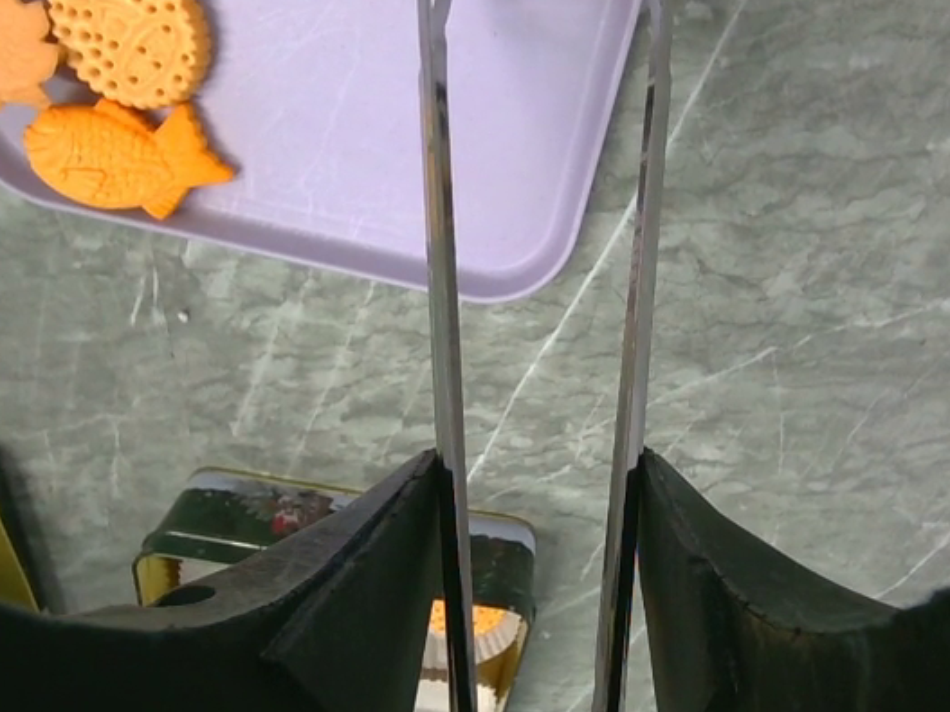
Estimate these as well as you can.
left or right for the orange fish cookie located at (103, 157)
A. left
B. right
A
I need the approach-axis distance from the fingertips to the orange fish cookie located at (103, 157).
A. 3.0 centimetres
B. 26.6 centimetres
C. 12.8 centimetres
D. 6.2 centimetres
C
